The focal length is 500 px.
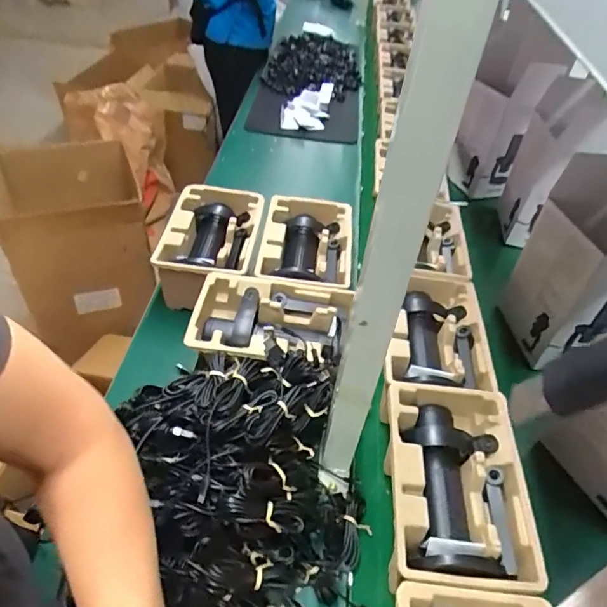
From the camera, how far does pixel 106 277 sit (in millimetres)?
1399

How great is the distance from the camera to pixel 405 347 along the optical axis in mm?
674

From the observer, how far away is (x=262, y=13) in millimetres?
1647

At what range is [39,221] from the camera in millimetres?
1357

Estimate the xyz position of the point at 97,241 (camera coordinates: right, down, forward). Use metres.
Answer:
(-0.556, -0.167, 1.349)

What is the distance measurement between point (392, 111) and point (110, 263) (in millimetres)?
847

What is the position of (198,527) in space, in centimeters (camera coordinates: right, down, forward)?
(-11.0, 23.5, 52.4)

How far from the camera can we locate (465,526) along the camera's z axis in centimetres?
55.5

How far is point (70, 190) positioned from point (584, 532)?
5.468 feet

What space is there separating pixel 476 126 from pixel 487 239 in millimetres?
240

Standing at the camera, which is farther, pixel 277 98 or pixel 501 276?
pixel 277 98

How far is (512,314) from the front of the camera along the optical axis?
34.55 inches

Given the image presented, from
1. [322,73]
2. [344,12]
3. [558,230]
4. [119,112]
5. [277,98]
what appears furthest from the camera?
[344,12]

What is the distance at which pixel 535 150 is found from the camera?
3.283 feet

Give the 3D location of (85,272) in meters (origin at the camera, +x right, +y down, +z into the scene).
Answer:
(-0.610, -0.088, 1.400)

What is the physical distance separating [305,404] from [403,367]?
0.147 meters

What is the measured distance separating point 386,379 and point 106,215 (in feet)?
3.213

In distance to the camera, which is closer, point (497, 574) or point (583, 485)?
point (497, 574)

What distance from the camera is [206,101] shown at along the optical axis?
2376 mm

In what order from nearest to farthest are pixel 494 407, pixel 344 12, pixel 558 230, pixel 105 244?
pixel 494 407 → pixel 558 230 → pixel 105 244 → pixel 344 12

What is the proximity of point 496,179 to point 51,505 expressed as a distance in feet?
3.548

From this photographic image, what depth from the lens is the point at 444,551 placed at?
1.637 feet

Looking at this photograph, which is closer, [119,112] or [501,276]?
[501,276]
